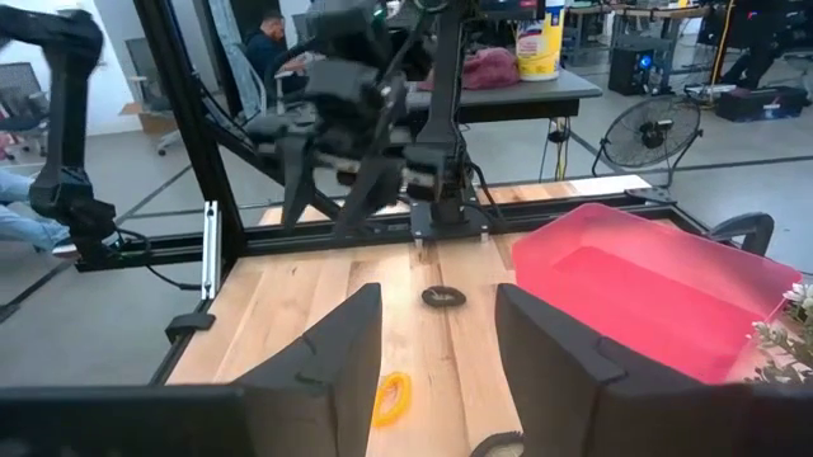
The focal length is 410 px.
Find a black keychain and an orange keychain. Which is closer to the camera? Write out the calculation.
Black keychain: at (442, 296), depth ≈ 55.2 cm
Orange keychain: at (390, 399), depth ≈ 42.3 cm
Comparison: 42.3 < 55.2
Answer: orange keychain
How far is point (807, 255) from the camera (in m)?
1.843
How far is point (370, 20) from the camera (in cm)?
34.9
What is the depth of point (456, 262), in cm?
62.6
